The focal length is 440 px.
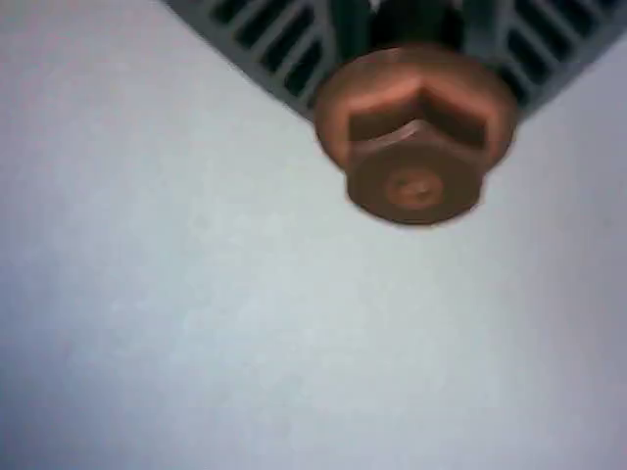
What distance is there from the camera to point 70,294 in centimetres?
27.1

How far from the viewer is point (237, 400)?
259 millimetres

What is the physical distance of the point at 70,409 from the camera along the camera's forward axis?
27.0 centimetres

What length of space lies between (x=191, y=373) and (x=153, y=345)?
28 millimetres

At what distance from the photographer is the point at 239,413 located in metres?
0.259

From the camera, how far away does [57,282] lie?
272 mm

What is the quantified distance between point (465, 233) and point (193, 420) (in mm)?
189

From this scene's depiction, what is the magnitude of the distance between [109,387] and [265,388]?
0.094 m

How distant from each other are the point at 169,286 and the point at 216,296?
0.094 feet

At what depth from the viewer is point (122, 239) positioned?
26.8 centimetres

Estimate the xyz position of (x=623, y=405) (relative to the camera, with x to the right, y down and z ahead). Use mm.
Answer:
(171, 94, 236)

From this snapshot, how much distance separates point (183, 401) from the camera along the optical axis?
10.33 inches

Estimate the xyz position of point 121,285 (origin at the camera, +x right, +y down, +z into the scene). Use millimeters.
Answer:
(-108, 34, 268)

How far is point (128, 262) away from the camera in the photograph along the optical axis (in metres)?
0.267

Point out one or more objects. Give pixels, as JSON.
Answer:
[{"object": "bolt", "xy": [416, 137]}]
